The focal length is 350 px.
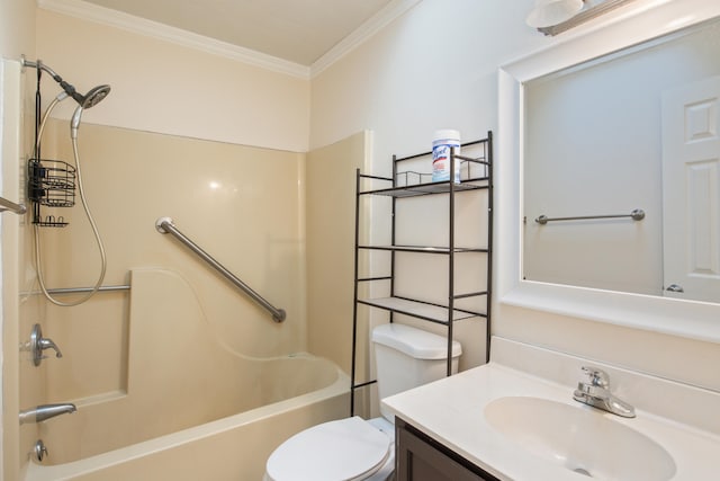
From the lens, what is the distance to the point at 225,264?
7.01 ft

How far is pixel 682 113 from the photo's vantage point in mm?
857

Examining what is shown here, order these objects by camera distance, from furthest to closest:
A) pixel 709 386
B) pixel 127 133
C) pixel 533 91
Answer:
1. pixel 127 133
2. pixel 533 91
3. pixel 709 386

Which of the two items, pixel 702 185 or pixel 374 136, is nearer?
pixel 702 185

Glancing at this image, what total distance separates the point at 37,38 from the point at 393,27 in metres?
1.68

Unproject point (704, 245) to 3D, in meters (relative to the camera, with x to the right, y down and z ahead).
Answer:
(0.80, 0.01, 0.81)

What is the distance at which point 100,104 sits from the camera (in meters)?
1.79

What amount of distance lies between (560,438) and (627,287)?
430 millimetres

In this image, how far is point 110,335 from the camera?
1.82 metres

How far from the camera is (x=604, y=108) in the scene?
99 cm

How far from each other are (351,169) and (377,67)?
53cm

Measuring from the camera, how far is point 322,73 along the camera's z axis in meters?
2.29

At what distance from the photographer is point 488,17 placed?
1.25 metres

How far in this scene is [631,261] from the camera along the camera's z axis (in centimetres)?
92

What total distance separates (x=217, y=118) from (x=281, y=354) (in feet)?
4.99

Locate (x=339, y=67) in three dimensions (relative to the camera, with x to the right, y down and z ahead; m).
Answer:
(-0.13, -1.04, 2.11)

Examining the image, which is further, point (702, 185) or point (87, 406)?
point (87, 406)

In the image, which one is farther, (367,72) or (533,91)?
(367,72)

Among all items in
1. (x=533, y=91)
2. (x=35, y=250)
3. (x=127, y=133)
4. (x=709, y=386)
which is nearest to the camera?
(x=709, y=386)

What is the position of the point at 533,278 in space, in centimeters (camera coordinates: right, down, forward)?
(55, 12, 112)

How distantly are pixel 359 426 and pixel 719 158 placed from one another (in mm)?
1316

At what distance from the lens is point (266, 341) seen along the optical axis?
2.25m

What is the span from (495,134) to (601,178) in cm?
36
